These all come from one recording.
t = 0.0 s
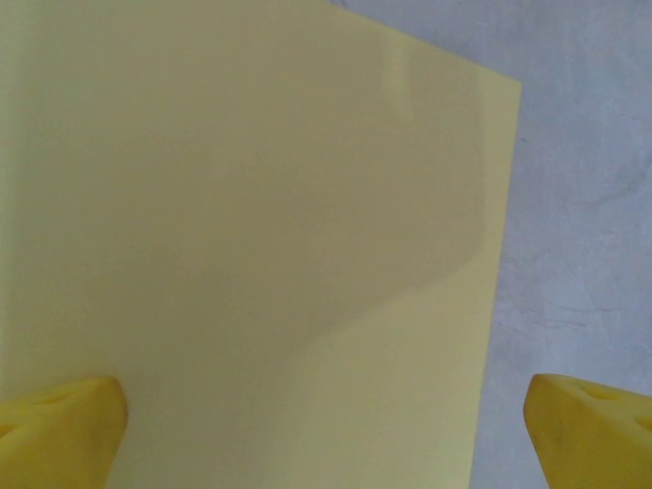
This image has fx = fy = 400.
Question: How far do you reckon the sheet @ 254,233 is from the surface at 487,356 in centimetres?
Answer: approx 10.4 centimeters

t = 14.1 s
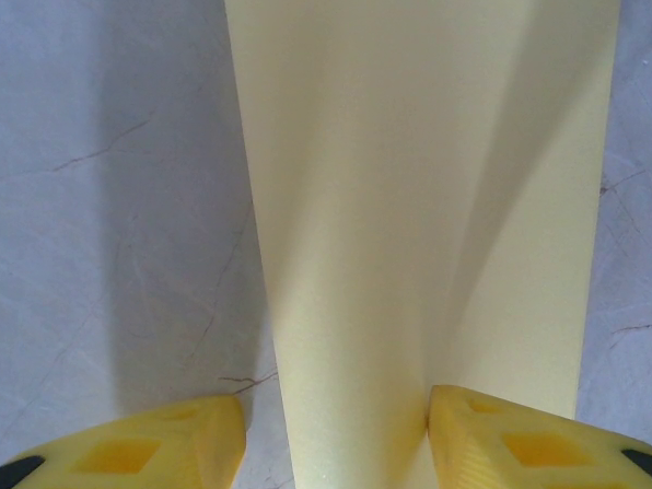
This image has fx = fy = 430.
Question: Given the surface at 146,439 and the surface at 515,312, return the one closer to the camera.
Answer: That's the surface at 146,439.

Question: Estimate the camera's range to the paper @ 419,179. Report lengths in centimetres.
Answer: 8.9 centimeters, roughly.

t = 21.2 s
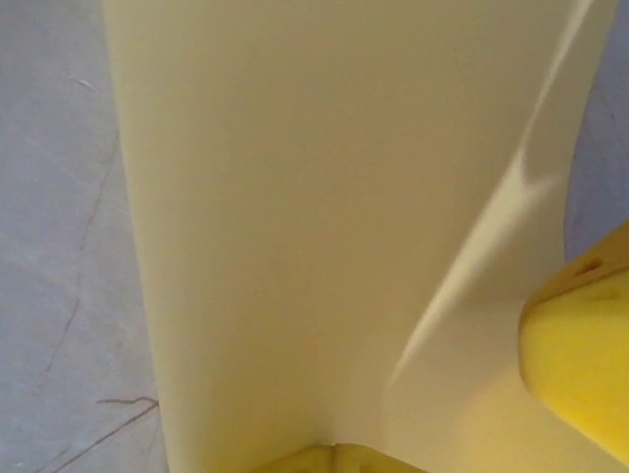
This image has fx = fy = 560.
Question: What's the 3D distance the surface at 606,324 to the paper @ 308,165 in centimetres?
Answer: 4.8 centimeters or so.

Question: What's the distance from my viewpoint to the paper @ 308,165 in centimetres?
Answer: Its depth is about 8.3 centimeters.

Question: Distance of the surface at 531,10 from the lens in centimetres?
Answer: That's 10.6 centimeters.

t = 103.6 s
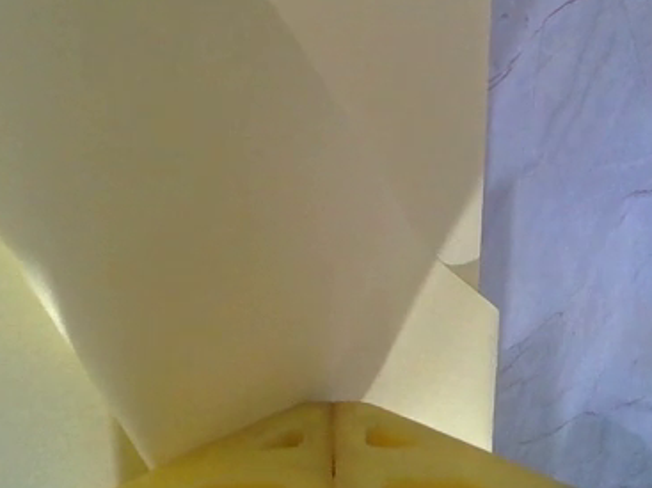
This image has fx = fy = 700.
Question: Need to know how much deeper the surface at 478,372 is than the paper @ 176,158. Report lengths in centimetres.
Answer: 5.2 centimeters.

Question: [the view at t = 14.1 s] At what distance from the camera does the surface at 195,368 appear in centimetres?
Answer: That's 8.4 centimeters.

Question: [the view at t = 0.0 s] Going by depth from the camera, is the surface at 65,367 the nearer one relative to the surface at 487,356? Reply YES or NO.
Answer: YES

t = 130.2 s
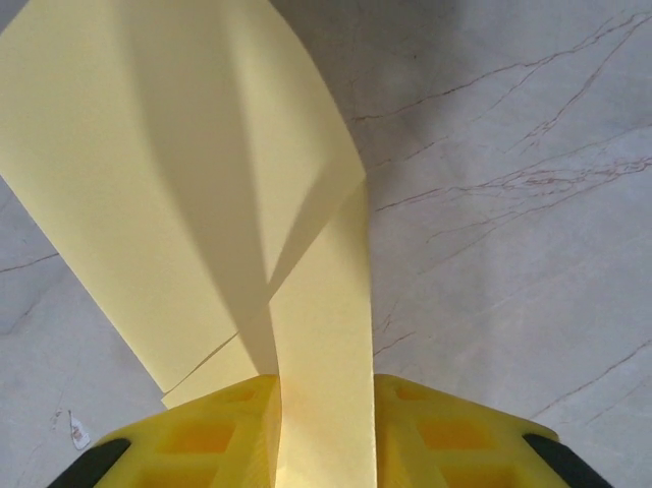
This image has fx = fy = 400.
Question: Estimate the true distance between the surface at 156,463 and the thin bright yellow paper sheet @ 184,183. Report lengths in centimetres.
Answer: Close to 6.6 centimeters.

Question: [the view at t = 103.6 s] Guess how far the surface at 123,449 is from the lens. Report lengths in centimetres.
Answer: The surface at 123,449 sits about 7.5 centimeters away.

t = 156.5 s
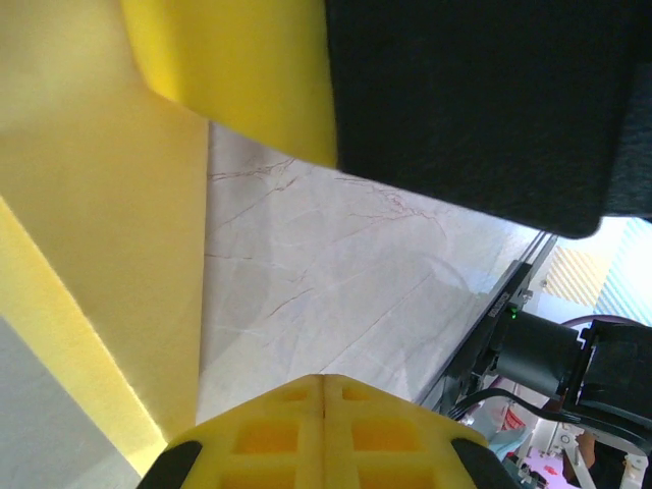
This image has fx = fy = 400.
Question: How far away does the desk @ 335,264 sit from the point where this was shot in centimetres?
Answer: It's roughly 13.0 centimeters from the lens.

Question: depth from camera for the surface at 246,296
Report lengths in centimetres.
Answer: Maybe 10.1 centimeters.

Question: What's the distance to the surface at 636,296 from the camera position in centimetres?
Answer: Maybe 56.0 centimeters.

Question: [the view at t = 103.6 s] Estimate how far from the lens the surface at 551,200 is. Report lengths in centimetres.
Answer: Roughly 11.9 centimeters.

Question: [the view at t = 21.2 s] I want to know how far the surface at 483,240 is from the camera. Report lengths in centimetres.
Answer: 10.6 centimeters.

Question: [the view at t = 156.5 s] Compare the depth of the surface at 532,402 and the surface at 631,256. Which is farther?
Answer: The surface at 631,256 is deeper.

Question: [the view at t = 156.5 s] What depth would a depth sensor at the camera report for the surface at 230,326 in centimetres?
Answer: It's roughly 10.0 centimeters from the lens.

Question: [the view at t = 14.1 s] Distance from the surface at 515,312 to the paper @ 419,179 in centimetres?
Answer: My estimate is 4.6 centimeters.

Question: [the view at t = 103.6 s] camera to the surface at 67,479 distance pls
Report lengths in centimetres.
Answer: Looks like 7.1 centimeters.

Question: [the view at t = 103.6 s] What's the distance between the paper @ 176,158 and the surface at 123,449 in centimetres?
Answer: It's about 3.1 centimeters.

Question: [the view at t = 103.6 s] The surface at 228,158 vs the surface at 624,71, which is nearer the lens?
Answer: The surface at 228,158 is closer to the camera.

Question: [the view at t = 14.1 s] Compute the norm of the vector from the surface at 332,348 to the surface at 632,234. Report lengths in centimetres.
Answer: They're about 8.8 centimeters apart.

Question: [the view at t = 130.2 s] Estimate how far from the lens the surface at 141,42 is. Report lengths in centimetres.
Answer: Roughly 10.0 centimeters.

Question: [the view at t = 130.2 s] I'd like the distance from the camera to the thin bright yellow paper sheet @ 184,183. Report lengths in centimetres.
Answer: About 10.3 centimeters from the camera.

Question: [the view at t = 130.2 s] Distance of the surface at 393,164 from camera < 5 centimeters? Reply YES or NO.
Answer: NO

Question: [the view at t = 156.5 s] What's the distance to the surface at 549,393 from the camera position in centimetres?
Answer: About 31.7 centimeters.

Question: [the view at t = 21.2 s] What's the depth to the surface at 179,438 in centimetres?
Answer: It's about 7.7 centimeters away.

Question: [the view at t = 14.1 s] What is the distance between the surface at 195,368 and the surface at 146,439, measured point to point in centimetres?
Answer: I'd say 1.7 centimeters.

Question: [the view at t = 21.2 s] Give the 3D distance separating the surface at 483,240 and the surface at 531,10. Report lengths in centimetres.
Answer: I'd say 4.5 centimeters.

